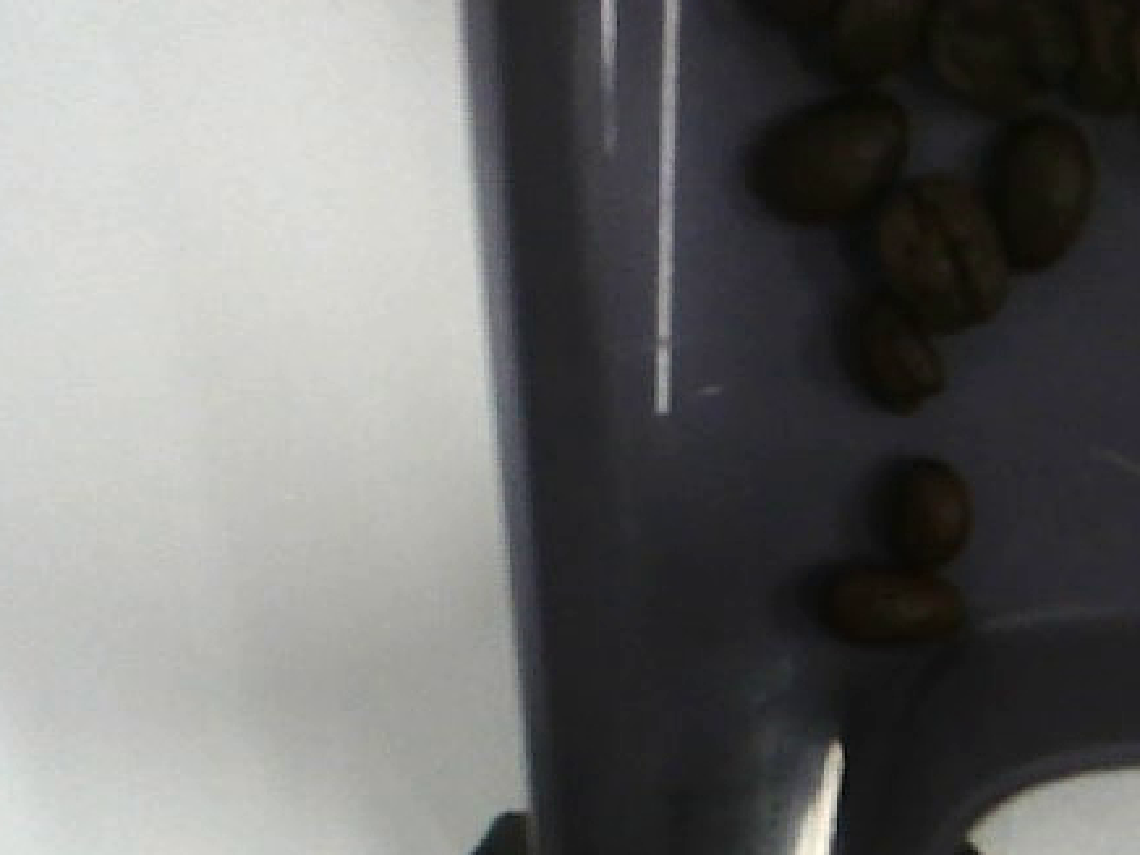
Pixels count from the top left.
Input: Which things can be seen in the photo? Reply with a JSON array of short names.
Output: ["coffee beans", "shiny dark tray-like object", "whitish surface"]
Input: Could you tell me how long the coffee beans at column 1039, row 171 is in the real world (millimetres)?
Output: 12 millimeters
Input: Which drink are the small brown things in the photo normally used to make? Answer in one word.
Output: Coffee
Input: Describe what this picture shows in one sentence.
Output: A close, dim view of dark brown beans that look like coffee beans, scattered on a shiny dark surface with a raised edge, next to a plain whitish surface.
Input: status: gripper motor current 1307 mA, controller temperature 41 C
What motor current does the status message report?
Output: 1307 mA
